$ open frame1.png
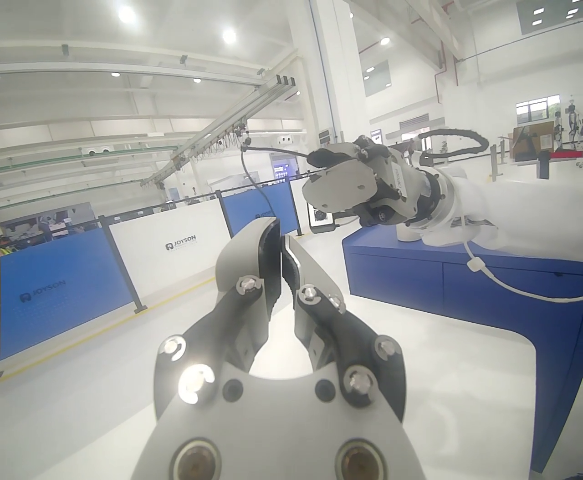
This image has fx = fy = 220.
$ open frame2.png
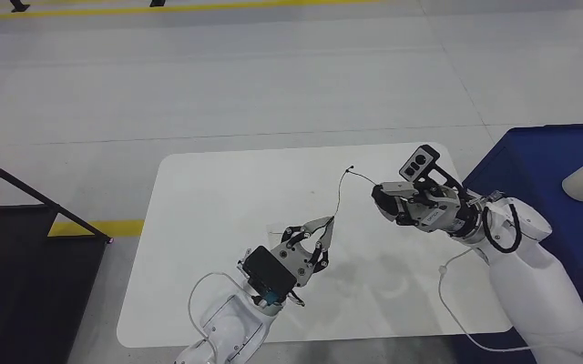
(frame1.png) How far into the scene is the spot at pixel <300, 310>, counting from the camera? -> 0.087 metres.
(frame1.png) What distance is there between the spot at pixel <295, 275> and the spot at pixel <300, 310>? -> 0.020 metres.
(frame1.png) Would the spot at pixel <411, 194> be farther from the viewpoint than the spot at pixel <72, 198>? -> Nope.
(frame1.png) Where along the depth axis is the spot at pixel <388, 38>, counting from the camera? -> 5.054 metres.
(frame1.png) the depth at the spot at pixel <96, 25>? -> 2.744 metres.
